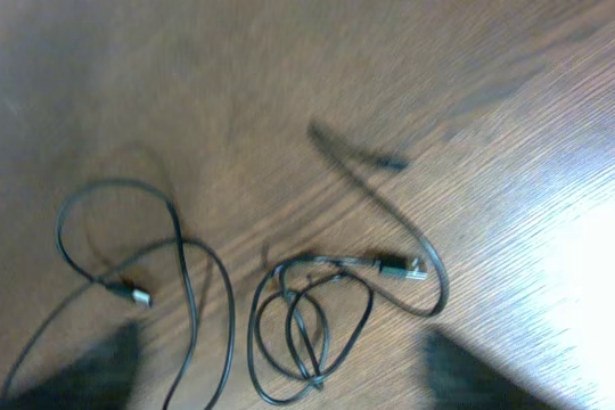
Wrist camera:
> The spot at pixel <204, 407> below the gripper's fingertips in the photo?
Yes.
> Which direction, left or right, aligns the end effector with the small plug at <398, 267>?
Right for the small plug at <398, 267>.
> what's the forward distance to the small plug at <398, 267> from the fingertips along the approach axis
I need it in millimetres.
Estimated 127 millimetres.
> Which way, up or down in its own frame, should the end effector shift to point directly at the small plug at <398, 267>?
The gripper should go down.
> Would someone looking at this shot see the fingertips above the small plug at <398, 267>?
No.
